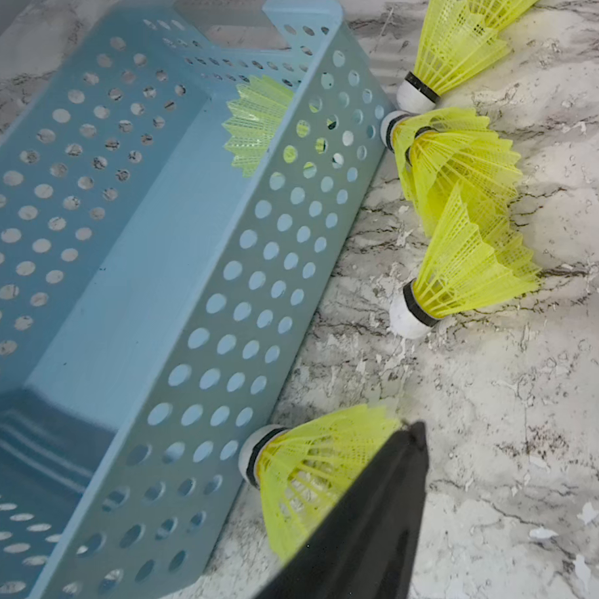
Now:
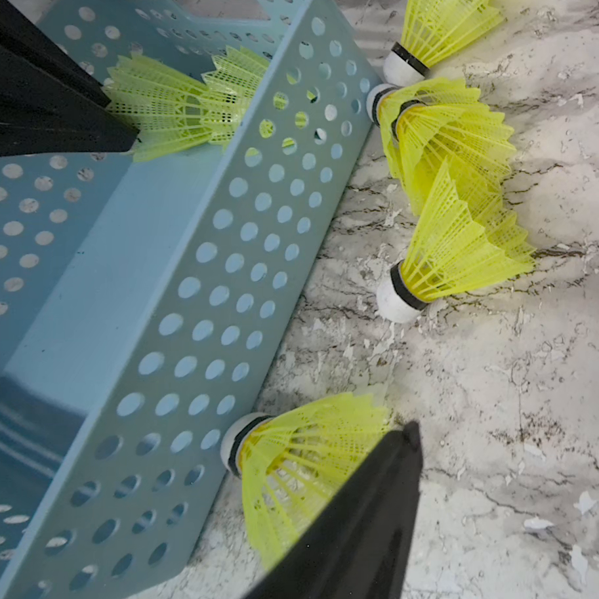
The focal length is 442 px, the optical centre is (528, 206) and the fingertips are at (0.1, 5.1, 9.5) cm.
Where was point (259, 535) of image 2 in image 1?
[279, 543]
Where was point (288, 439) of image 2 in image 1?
[306, 449]
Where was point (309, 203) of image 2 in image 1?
[326, 223]
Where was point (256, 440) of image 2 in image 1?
[275, 450]
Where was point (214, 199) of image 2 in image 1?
[241, 220]
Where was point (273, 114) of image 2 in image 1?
[296, 140]
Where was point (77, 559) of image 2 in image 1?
[105, 564]
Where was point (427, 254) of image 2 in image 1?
[439, 273]
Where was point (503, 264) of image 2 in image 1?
[510, 283]
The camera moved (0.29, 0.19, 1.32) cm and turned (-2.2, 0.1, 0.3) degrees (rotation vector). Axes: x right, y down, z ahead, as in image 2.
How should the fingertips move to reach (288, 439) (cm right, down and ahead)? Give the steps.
In image 1: (306, 449)
Lens distortion: small
With the camera's turn undone = (306, 449) rotated by (2.2, -0.1, -0.3) degrees = (311, 429)
Shift in x = 311 - 288 = 23 px
Pixels from centre = 311 - 528 = -217 px
Depth = (focal length × move right - pixels from centre × move ahead) / shift = (442 × 0.29 - (-217) × 1.32) / 23 = (128.18 - (-286.44)) / 23 = 414.62 / 23 = 18.0 cm
Right of the camera ≈ -9.8 cm
Down from the camera ≈ 8.9 cm
From the fingertips = (right, down, depth) - fingertips = (-9.8, 8.9, 18.0) - (0.1, 5.1, 9.5) = (-9.9, 3.8, 8.5) cm
Between the fingers? no
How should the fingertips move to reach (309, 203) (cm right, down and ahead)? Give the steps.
In image 1: (326, 223)
Lens distortion: small
With the camera's turn undone = (326, 223) rotated by (2.2, -0.1, -0.3) degrees = (325, 207)
Shift in x = 325 - 309 = 16 px
Pixels from centre = 325 - 528 = -203 px
Depth = (focal length × move right - pixels from centre × move ahead) / shift = (442 × 0.29 - (-203) × 1.32) / 16 = (128.18 - (-267.96)) / 16 = 396.14 / 16 = 24.8 cm
Right of the camera = (x - centre x) × depth / focal length = (309 - 528) × 24.8 / 442 = -12.3 cm
Down from the camera = (y - centre y) × depth / focal length = (203 - 206) × 24.8 / 442 = -0.2 cm
From the fingertips = (right, down, depth) - fingertips = (-12.3, -0.2, 24.8) - (0.1, 5.1, 9.5) = (-12.4, -5.3, 15.3) cm
Between the fingers? no
